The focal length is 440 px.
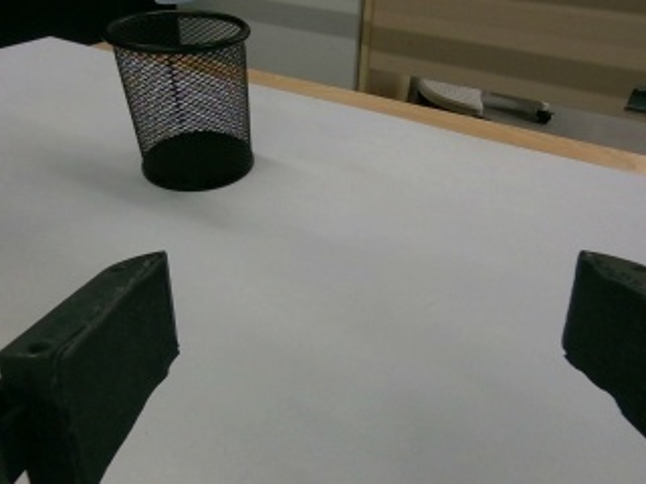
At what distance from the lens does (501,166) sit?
1.145 ft

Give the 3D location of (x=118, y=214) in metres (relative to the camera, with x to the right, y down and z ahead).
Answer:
(-0.131, -0.018, 0.283)

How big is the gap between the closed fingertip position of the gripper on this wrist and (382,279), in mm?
135

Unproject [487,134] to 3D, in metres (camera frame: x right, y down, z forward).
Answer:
(0.169, -0.111, 0.446)

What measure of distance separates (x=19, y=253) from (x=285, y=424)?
187 mm

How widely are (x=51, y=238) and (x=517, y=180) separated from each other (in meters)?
0.32

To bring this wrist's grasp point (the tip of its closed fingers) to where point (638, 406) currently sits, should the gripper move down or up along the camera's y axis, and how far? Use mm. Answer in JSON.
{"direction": "down", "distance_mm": 23}

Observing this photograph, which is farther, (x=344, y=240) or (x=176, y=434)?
(x=344, y=240)

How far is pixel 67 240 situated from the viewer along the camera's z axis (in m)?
0.26

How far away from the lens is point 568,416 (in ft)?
0.59

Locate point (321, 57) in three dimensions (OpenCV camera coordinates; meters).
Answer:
(-0.003, -0.637, 1.507)

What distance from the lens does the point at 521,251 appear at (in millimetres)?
267

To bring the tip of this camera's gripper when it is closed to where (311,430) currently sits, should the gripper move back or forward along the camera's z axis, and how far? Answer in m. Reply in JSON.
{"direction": "forward", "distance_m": 0.062}

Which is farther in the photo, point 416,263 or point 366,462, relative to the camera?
point 416,263

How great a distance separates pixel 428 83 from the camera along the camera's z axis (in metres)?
1.99

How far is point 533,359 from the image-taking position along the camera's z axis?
8.02 inches

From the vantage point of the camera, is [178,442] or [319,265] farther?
[319,265]

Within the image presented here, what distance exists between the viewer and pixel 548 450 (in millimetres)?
170

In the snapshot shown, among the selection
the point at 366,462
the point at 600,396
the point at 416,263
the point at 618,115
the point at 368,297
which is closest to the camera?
the point at 366,462

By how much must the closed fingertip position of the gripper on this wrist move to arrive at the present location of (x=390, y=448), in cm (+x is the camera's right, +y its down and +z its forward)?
(1.6, 7.4, 5.7)

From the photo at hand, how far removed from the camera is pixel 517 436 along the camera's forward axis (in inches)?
6.85

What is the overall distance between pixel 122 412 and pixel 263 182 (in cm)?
25.7

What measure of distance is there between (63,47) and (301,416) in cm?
59.2

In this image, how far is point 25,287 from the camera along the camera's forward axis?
0.23m

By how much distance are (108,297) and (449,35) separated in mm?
1460

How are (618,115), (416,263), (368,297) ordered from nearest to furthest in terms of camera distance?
(368,297) < (416,263) < (618,115)

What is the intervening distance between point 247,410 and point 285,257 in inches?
3.83
